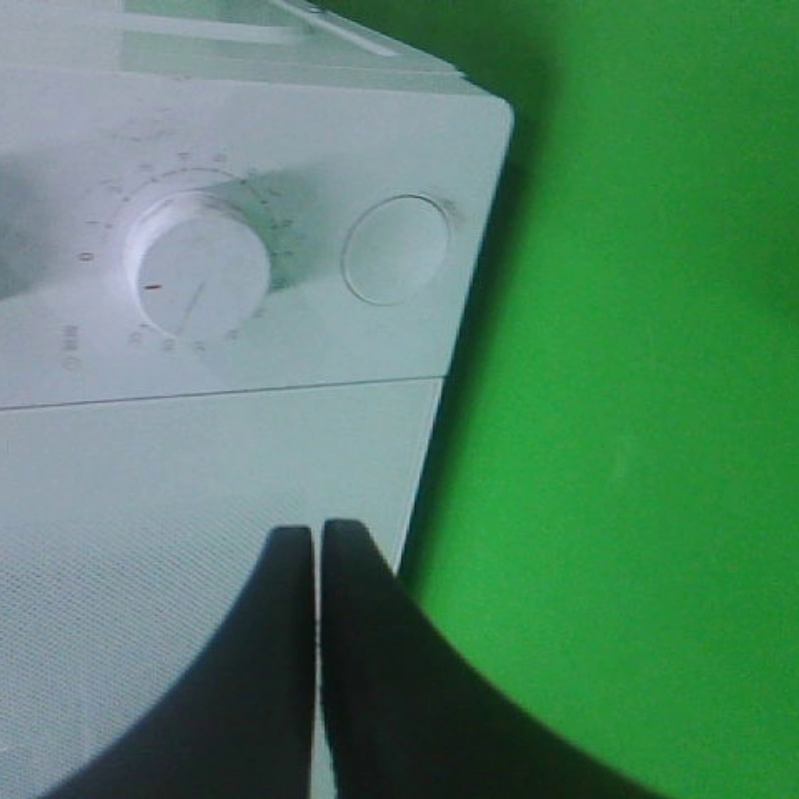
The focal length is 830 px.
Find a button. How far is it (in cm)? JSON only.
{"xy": [397, 250], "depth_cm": 24.4}
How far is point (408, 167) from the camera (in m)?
0.233
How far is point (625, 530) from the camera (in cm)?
21.3
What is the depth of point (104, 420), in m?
0.246
